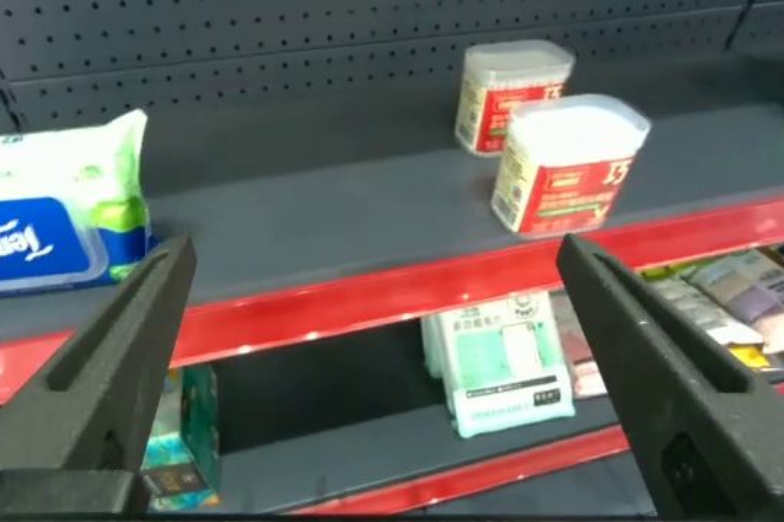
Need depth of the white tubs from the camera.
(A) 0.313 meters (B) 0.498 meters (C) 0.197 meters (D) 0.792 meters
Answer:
A
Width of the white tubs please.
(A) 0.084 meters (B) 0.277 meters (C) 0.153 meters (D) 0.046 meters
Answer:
A
